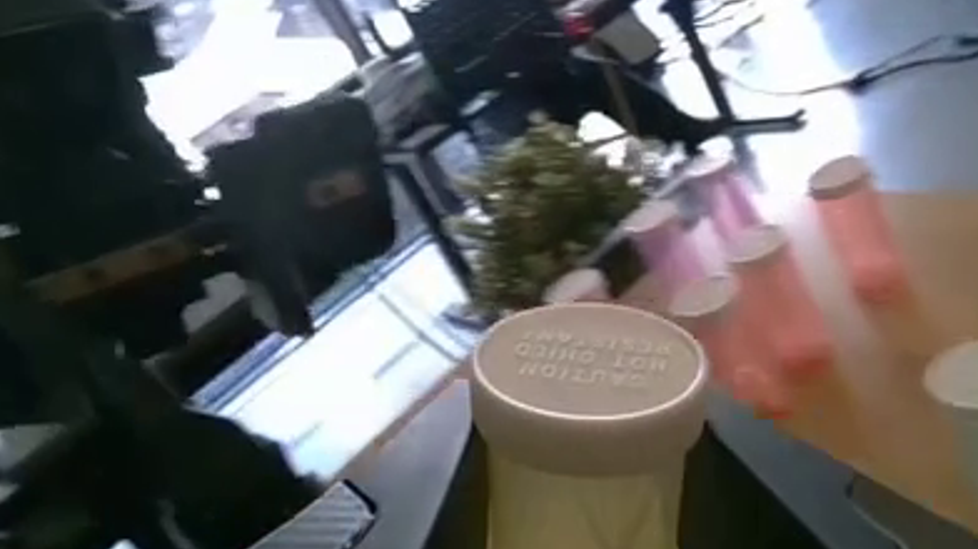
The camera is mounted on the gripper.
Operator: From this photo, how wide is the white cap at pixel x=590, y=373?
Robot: 0.024 m
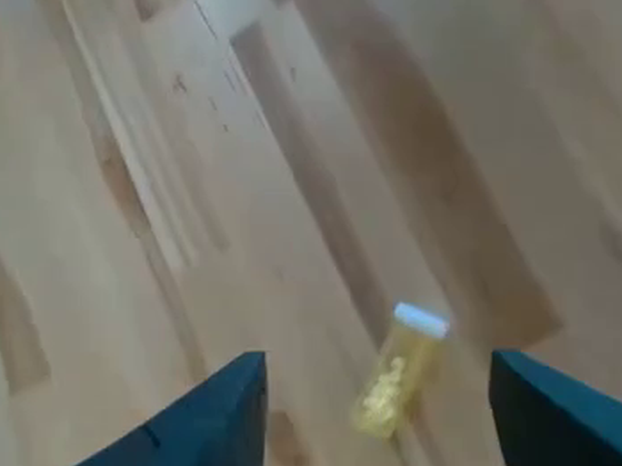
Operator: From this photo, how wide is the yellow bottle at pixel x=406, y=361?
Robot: 0.025 m
